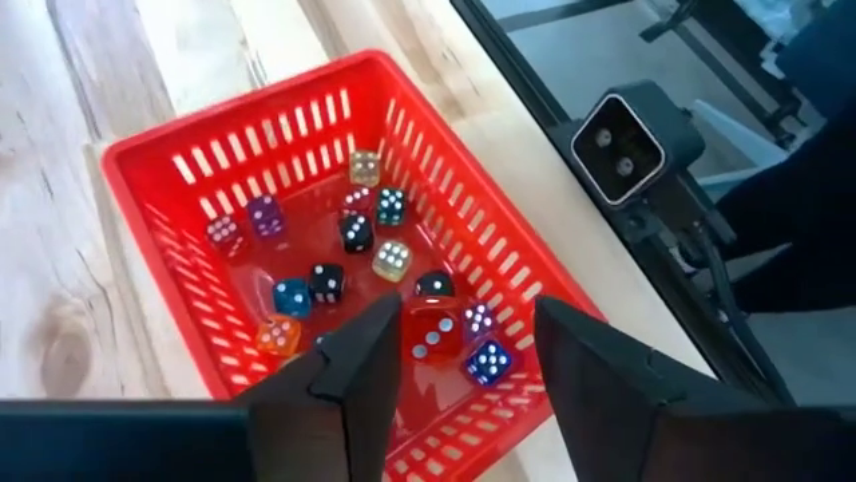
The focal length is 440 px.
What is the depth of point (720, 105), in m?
1.587
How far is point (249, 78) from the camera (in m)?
0.240
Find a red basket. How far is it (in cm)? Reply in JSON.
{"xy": [269, 142], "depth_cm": 18.2}
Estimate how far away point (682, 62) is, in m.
1.676
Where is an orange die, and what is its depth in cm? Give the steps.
Location: (277, 339)
Endpoints: (259, 328), (299, 340)
Size in pixels = sqrt((299 - 259)**2 + (340 - 328)**2) = 42 px
Real size ~ 1.6 cm
Distance = focal length * real size / size in pixels = 440 * 1.6 / 42 = 16.8 cm
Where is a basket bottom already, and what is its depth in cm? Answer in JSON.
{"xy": [281, 259], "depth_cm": 19.4}
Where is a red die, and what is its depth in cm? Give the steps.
Location: (432, 328)
Endpoints: (432, 296), (432, 362)
Size in pixels = 362 - 296 = 66 px
Real size ~ 2.7 cm
Distance = focal length * real size / size in pixels = 440 * 2.7 / 66 = 18.0 cm
